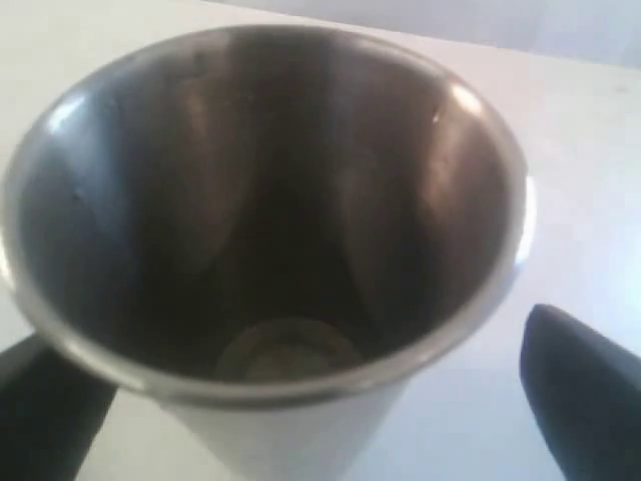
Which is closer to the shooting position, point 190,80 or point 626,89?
point 190,80

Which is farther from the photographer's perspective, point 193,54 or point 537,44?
point 537,44

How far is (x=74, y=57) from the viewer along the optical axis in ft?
1.056

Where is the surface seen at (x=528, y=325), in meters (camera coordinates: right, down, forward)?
(0.050, 0.025, 0.118)

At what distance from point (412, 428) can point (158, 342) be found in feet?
0.299

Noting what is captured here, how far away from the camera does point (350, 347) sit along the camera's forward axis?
0.175 meters

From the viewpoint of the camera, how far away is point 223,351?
174mm

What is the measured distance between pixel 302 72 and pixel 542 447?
0.142 m

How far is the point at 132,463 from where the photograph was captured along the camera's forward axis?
0.160 m

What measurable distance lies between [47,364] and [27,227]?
28mm

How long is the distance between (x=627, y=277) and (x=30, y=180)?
0.221m

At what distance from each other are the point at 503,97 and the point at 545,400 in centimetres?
22.6

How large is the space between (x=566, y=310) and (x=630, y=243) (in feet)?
0.174

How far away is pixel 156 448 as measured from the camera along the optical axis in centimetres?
16.3

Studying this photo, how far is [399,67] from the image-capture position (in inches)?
4.07

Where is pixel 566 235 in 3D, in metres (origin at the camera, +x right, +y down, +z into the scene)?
(0.112, 0.008, 0.225)

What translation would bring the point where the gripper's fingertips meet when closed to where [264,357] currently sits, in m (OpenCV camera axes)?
(-0.021, 0.015, 0.054)

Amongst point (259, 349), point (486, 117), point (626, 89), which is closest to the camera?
point (486, 117)

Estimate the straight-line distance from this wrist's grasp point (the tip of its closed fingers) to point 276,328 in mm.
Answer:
64

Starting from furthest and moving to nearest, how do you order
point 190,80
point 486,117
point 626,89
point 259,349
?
point 626,89 → point 259,349 → point 190,80 → point 486,117

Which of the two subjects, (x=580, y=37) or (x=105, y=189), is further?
(x=580, y=37)

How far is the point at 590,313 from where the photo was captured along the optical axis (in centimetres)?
19.8

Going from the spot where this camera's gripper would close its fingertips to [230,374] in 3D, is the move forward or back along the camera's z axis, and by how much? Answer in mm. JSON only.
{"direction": "forward", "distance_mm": 49}

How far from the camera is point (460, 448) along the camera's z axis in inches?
6.45

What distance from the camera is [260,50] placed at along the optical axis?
0.378 feet

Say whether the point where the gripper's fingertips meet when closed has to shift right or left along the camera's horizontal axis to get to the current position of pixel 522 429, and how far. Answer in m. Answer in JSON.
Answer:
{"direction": "right", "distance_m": 0.067}

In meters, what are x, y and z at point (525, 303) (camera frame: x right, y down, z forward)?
(0.083, 0.034, 0.201)
